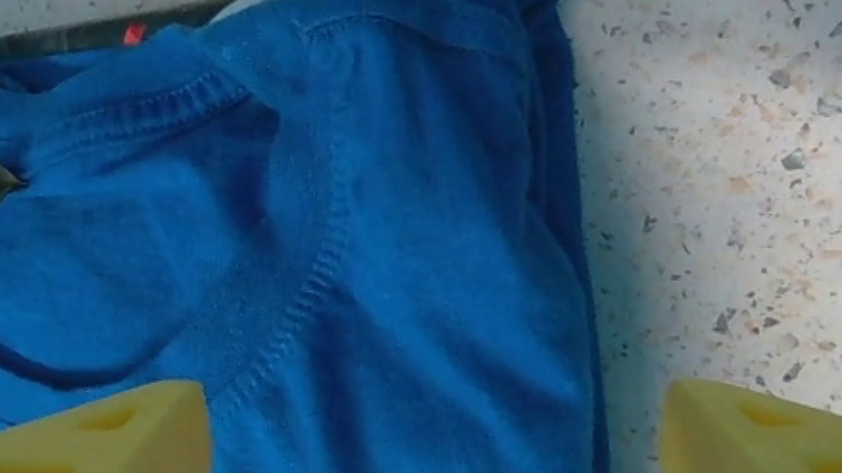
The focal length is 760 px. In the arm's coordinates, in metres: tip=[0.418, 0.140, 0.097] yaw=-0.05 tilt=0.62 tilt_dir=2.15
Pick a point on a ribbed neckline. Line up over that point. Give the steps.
Ribbed neckline: pixel (295, 227)
Where the gripper would land: (544, 326)
Offset right in the image ≈ -0.053 m
Offset up in the image ≈ 0.017 m
Image right, in the arm's axes = (cos(yaw), sin(yaw)) = (cos(-0.05), sin(-0.05)) = (0.999, -0.050)
Image up, in the arm's axes = (-sin(yaw), cos(yaw)) = (0.050, 0.999)
Move = offset right × image right + offset up × image up = -0.053 × (0.999, -0.050) + 0.017 × (0.050, 0.999) = (-0.052, 0.020) m
New position = tip + move = (0.418, 0.140) + (-0.052, 0.020) = (0.366, 0.160) m
Length of the move = √((-0.052)² + 0.020²) = 0.056 m
Lined up before the move (within 0.02 m)? 0.056 ≥ 0.02, so no
